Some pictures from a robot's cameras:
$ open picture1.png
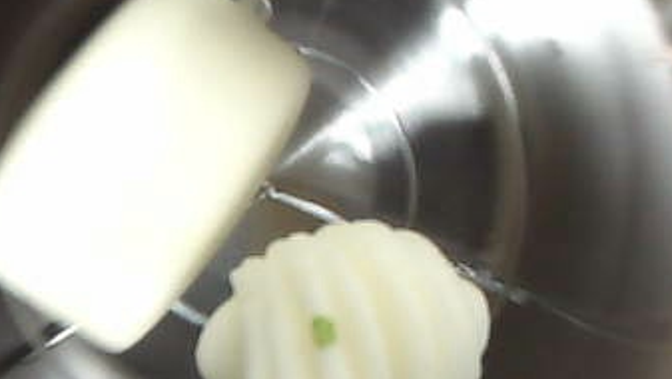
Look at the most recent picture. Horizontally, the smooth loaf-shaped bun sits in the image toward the left.
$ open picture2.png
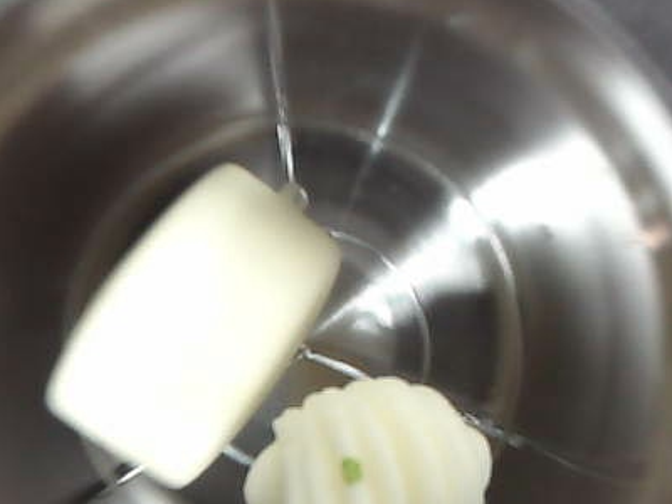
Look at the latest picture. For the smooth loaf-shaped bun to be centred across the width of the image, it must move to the right.
